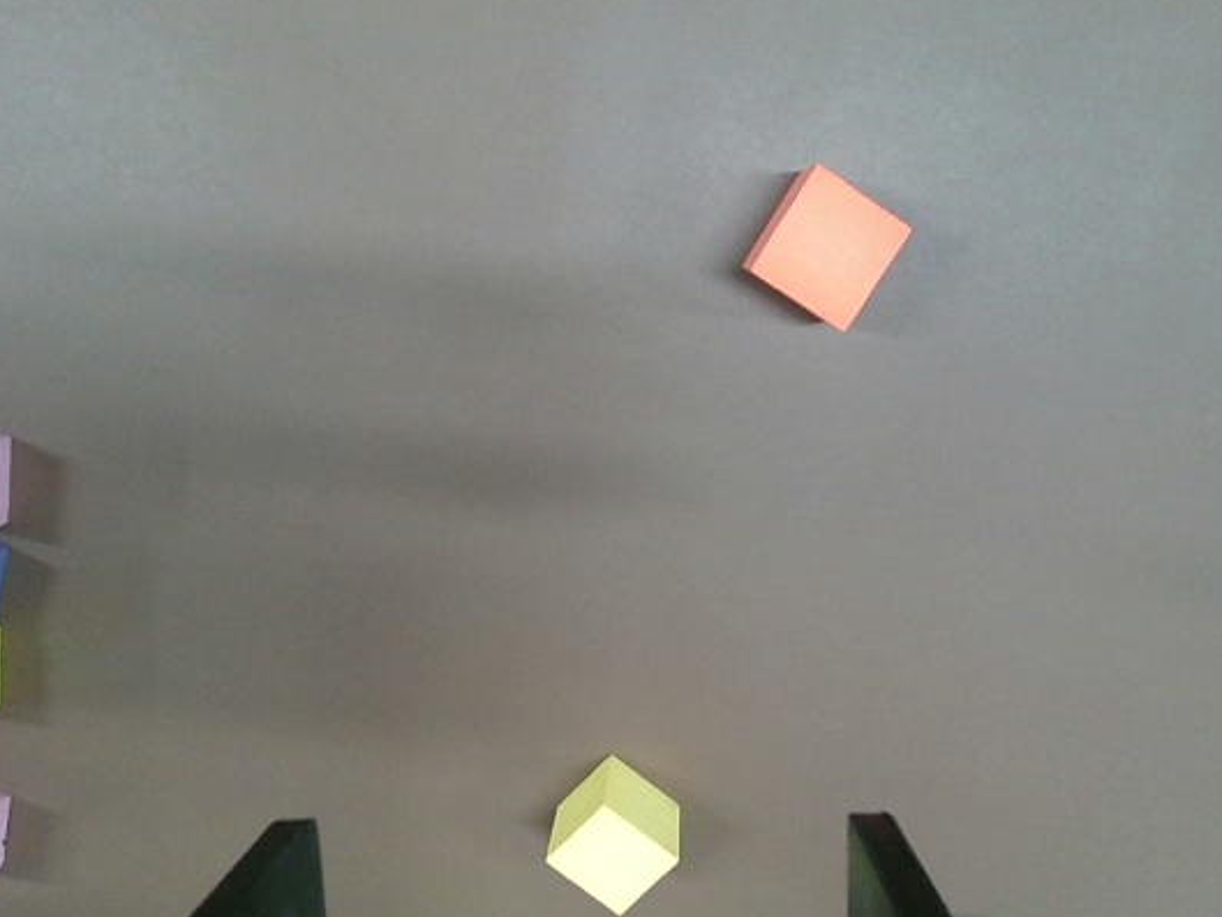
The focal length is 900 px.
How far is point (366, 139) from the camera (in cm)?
50.3
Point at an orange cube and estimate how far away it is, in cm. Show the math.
Location: (828, 245)
Edges: (790, 302), (862, 192)
Span in pixels = √((862 - 790)² + (302 - 192)²) = 131 px
Physical span ≈ 6.4 cm
Distance from the camera = focal length · physical span / span in pixels = 900 · 6.4 / 131 = 44.0 cm
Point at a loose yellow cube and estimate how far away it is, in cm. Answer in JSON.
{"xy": [613, 835], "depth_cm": 56.4}
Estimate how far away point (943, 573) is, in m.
0.57
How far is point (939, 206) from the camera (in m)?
0.50
